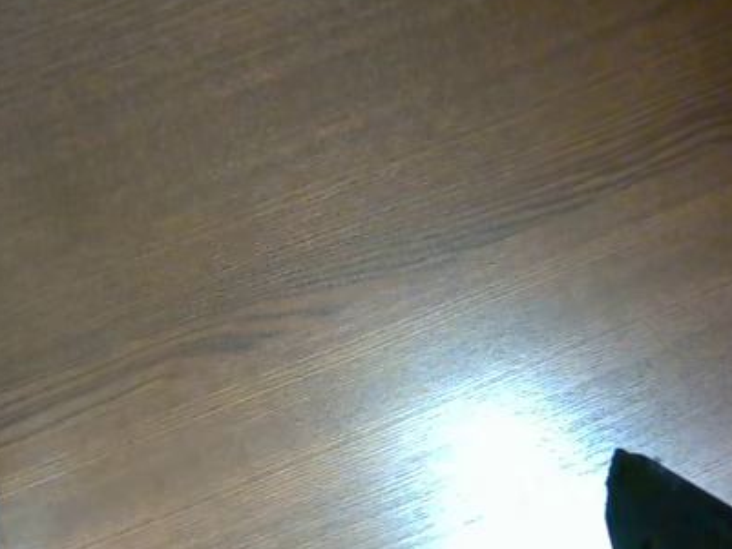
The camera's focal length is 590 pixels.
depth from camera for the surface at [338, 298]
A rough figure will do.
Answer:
34cm.
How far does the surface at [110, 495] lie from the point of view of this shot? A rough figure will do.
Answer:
31cm.
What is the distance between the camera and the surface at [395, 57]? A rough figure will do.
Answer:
34cm.
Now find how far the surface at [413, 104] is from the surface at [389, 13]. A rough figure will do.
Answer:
5cm.
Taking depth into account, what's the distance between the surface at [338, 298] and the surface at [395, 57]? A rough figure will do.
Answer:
14cm.
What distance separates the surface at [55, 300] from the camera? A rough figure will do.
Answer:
30cm.
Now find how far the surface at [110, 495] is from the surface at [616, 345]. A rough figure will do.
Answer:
31cm.
